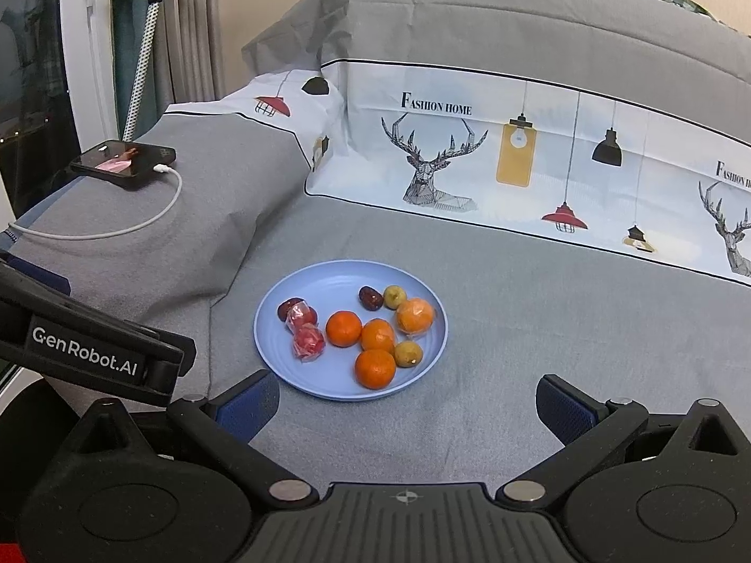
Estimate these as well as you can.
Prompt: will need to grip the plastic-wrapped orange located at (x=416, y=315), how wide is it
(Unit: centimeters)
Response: 4.1

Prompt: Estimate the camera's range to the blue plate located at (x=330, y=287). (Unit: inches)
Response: 18.4

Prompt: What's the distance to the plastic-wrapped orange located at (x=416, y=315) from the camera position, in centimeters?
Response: 40.9

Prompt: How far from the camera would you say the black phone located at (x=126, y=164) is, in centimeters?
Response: 35.4

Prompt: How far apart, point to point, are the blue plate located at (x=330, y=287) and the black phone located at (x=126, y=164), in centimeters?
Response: 29.0

